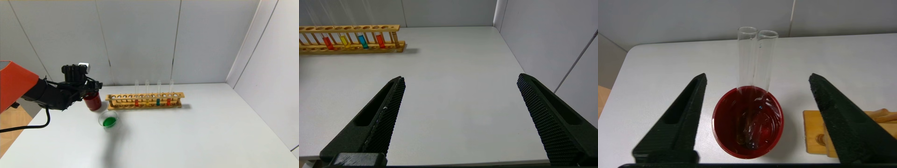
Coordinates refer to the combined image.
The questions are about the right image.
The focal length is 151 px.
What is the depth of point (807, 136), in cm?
22.9
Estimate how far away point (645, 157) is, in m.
0.06
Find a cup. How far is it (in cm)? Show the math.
Position in the image: (724, 140)
Endpoints: (747, 86), (747, 158)
Span in pixels = 158 - 86 = 72 px
Physical span ≈ 8.1 cm
Depth = focal length · physical span / span in pixels = 151 · 8.1 / 72 = 17.0 cm
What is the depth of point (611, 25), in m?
0.32
